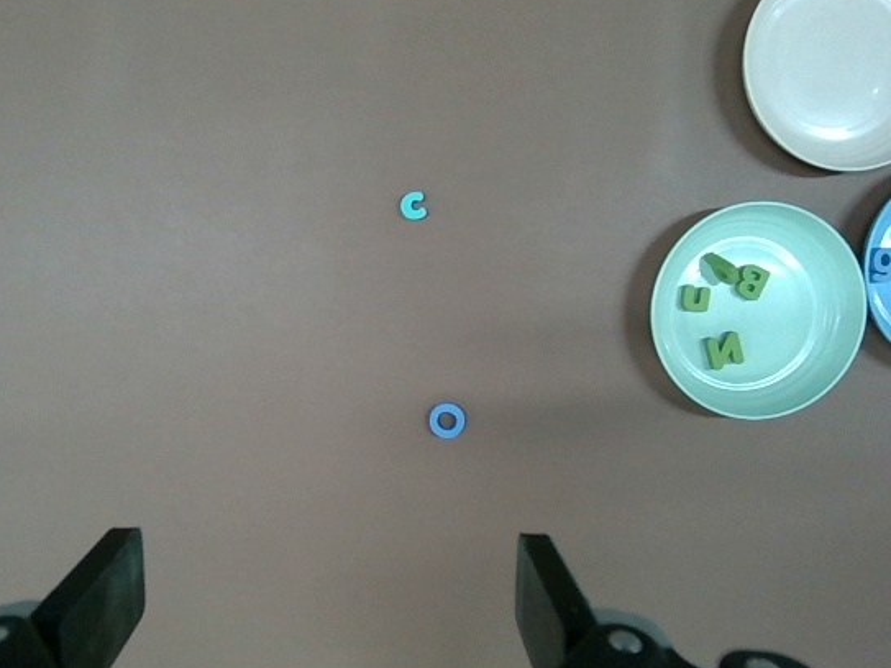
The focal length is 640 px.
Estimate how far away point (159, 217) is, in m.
0.588
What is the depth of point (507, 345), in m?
0.599
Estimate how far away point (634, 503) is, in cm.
60.9
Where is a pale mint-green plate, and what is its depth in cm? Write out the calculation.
Position in the image: (801, 332)
Endpoints: (758, 202), (758, 417)
Apparent span = 417 - 202 = 215 px
True span ~ 19.9 cm
Distance = focal length * true span / apparent span = 640 * 19.9 / 215 = 59.2 cm
